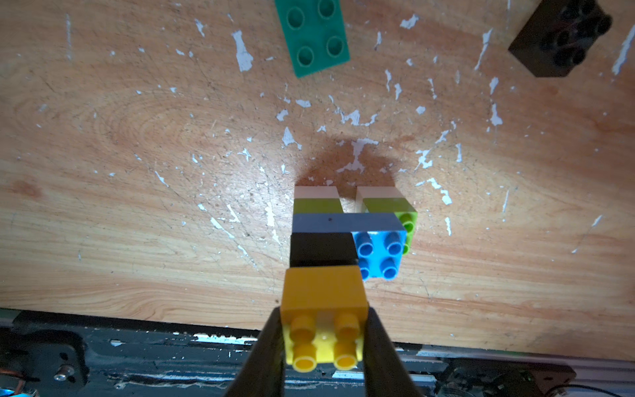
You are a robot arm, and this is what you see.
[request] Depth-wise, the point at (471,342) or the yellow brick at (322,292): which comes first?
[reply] The yellow brick at (322,292)
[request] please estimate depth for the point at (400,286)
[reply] 0.221 metres
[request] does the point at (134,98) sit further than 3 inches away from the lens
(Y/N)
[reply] Y
